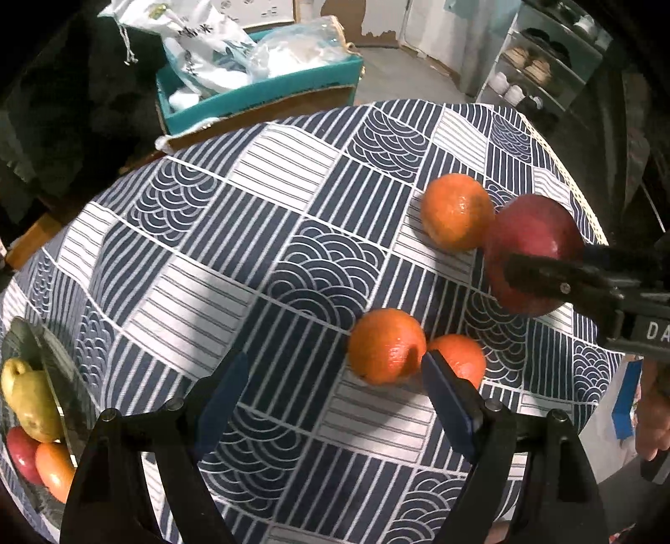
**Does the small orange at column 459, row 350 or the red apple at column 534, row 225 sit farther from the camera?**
small orange

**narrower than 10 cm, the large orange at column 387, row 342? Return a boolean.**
True

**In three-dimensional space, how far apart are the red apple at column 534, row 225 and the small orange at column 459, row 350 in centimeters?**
8.3

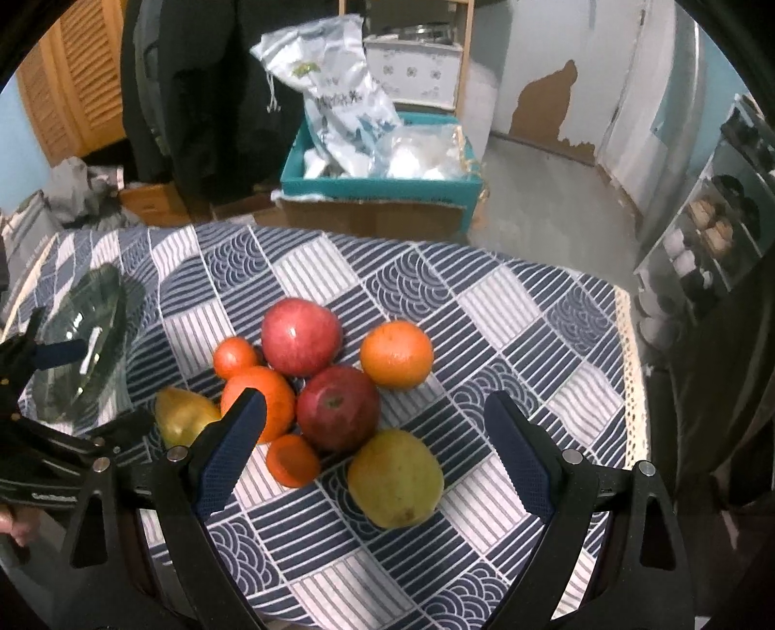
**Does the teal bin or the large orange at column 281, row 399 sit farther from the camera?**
teal bin

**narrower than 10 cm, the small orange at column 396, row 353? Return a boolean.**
True

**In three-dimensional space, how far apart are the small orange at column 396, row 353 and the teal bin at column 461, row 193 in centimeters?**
35.6

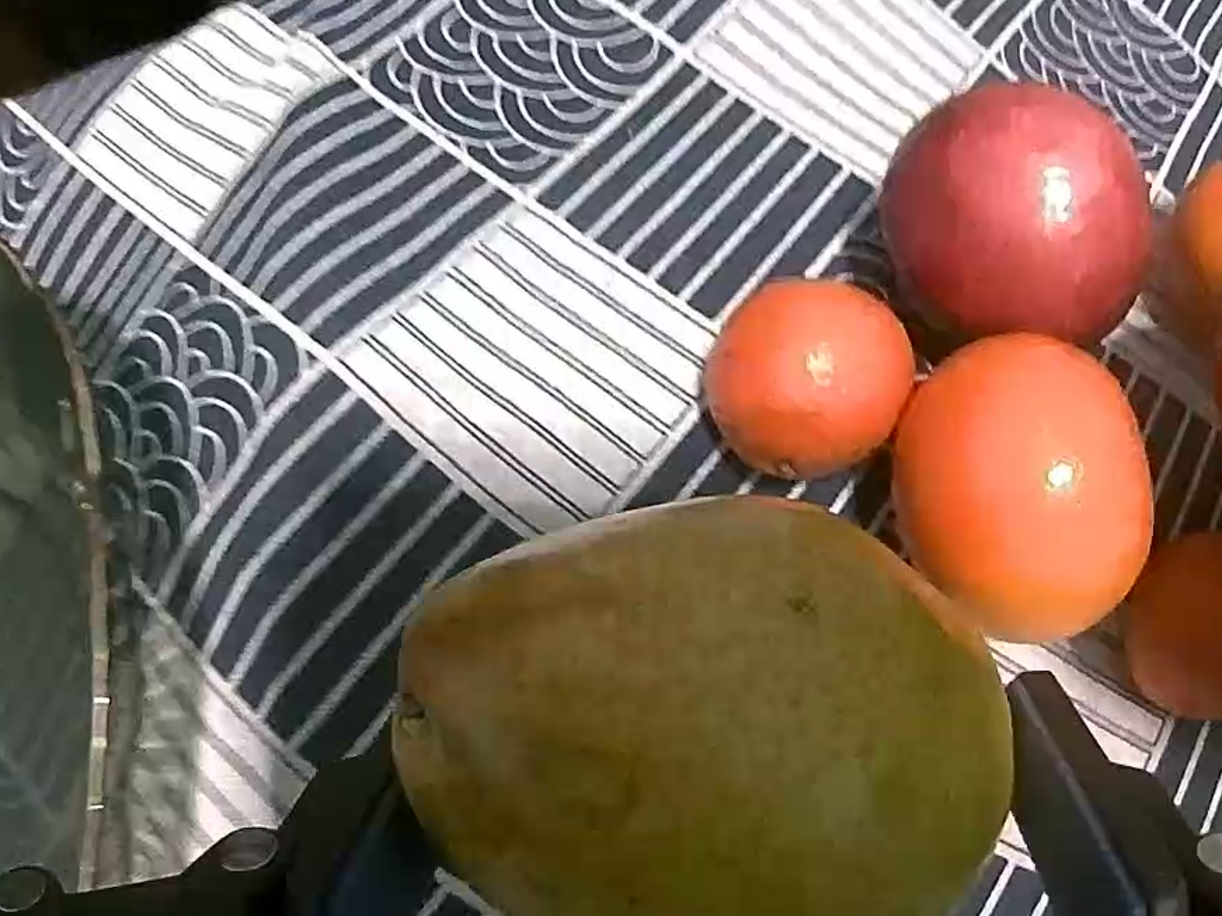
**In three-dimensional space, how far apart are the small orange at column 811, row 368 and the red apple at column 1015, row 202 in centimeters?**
5.9

